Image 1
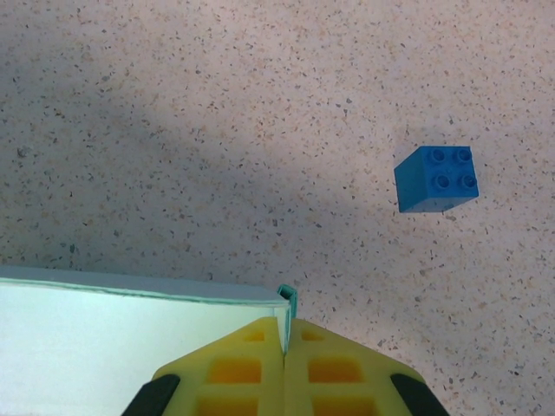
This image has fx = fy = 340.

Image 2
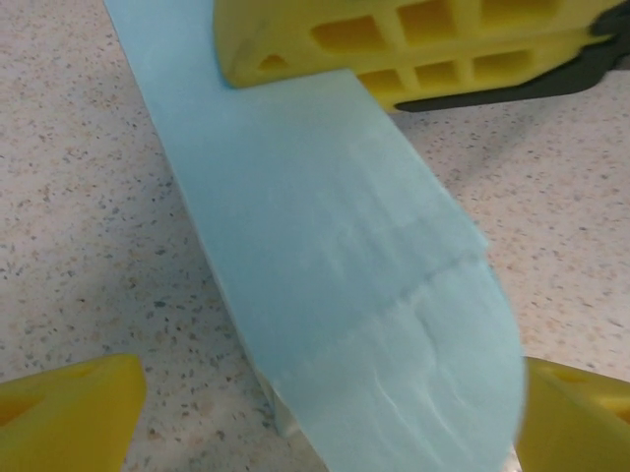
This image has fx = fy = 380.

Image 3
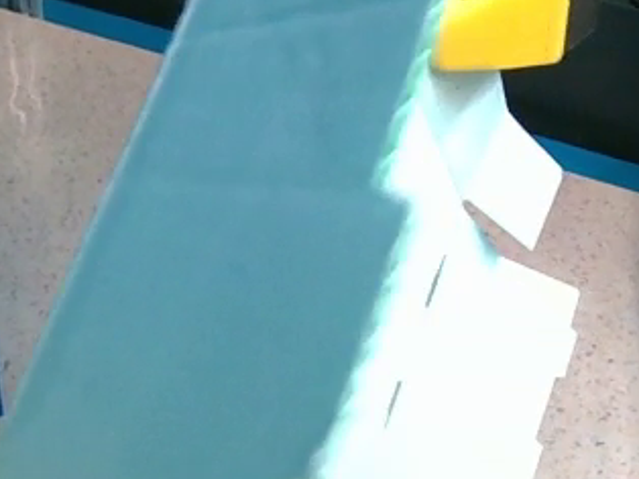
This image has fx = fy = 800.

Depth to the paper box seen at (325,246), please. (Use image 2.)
around 63 millimeters
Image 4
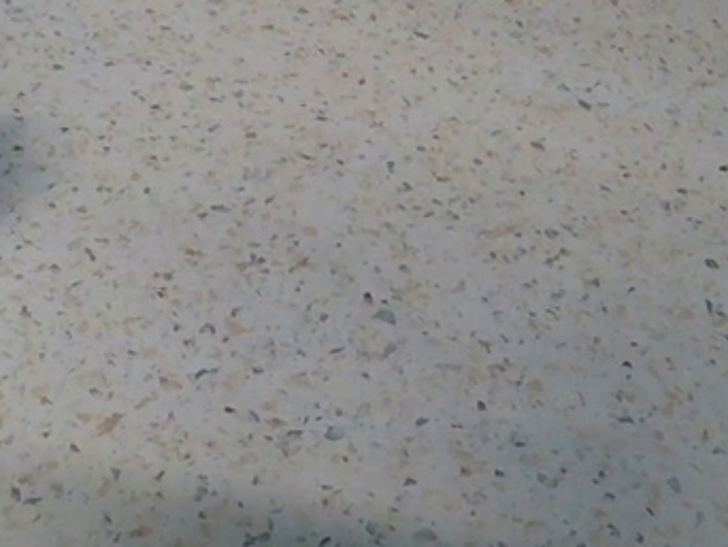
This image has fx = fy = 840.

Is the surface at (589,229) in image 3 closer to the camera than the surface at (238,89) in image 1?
no
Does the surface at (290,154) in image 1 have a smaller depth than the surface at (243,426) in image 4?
no
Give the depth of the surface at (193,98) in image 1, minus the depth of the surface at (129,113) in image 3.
-472 millimeters
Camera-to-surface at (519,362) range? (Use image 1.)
around 211 millimeters
